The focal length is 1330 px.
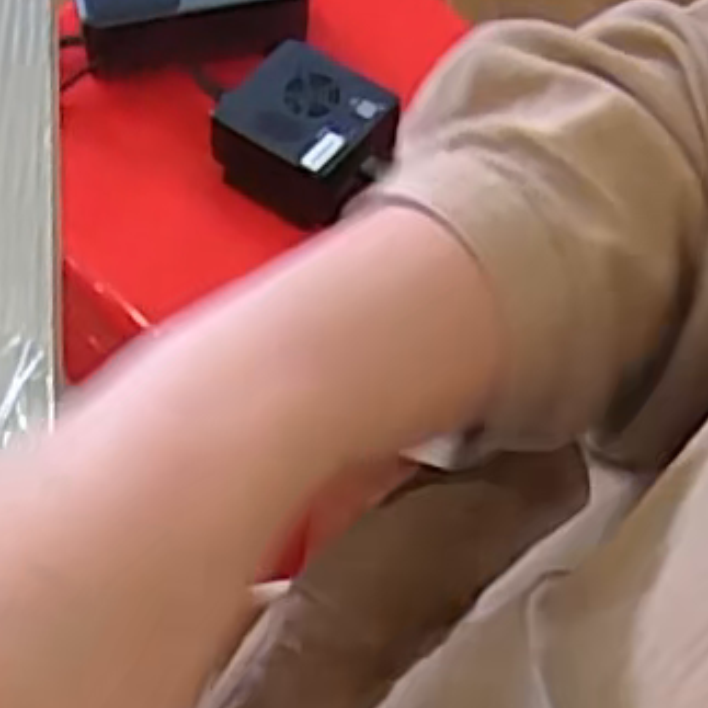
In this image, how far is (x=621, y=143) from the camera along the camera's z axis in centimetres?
32.1

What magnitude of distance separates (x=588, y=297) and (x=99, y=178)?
42.9 cm

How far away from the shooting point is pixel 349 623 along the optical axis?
0.440 m

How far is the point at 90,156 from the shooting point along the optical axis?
2.278ft

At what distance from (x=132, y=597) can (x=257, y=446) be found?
0.125 ft

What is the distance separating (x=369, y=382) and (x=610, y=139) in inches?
3.76

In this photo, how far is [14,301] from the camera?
1.119ft

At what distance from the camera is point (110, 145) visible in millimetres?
698

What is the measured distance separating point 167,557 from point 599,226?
0.139 meters

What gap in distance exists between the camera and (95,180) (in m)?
0.689

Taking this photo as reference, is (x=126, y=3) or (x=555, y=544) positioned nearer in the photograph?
(x=555, y=544)

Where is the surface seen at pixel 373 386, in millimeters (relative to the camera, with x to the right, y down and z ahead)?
(4, 7, 275)

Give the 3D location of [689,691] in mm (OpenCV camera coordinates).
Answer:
(57, 57, 227)

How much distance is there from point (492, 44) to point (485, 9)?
4.362 feet

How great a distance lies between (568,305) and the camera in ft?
1.018

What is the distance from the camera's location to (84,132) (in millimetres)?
702

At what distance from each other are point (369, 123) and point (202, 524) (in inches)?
17.86

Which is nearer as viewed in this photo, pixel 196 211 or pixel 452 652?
pixel 452 652

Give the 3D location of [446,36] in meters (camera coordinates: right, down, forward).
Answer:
(0.057, -0.197, 0.819)

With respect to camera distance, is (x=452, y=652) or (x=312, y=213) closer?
(x=452, y=652)

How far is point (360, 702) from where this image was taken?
436mm
